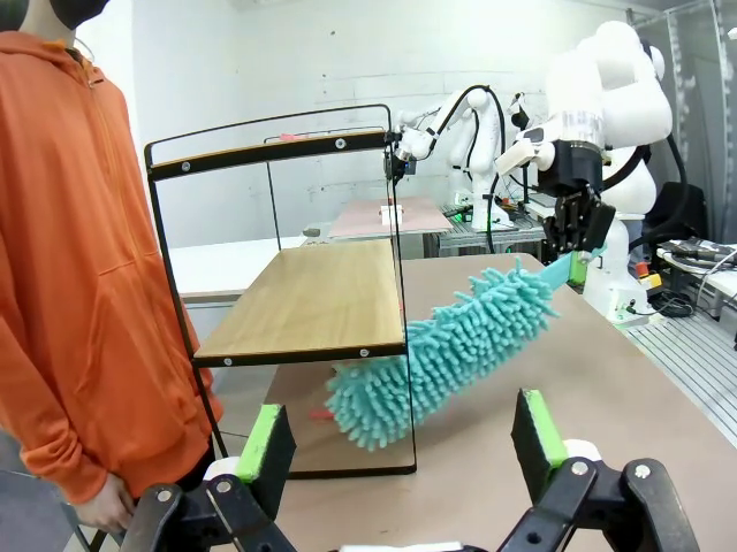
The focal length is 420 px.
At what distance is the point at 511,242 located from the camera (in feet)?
6.722

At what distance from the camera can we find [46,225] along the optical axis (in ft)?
1.237

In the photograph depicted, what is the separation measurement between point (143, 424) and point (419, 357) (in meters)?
0.386

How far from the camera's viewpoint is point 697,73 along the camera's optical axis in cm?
250.7

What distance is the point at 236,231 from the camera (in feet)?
9.932

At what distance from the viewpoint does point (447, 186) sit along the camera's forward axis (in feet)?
11.472

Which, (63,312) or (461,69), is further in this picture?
(461,69)

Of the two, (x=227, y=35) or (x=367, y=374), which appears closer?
(x=367, y=374)

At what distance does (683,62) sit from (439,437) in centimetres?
410.2

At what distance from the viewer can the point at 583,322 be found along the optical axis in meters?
0.695

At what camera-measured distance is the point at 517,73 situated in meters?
3.349

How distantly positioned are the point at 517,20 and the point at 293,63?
2128mm

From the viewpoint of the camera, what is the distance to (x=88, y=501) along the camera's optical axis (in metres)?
0.408

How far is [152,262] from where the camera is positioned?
58.8 cm

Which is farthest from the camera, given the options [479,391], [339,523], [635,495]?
[479,391]

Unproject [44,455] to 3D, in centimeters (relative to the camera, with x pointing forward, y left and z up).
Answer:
(35.4, 38.4, -20.6)

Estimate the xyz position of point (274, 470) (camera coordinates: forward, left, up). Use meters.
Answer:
(0.119, 0.029, -0.059)

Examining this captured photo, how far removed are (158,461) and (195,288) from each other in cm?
67.6

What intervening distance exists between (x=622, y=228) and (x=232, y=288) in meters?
1.032

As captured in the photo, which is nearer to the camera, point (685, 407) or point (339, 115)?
point (685, 407)

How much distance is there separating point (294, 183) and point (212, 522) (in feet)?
12.216

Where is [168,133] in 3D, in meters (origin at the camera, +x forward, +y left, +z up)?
(2.033, 1.109, 0.824)

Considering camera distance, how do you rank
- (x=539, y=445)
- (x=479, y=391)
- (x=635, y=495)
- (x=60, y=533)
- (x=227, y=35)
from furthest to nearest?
(x=227, y=35)
(x=60, y=533)
(x=479, y=391)
(x=539, y=445)
(x=635, y=495)
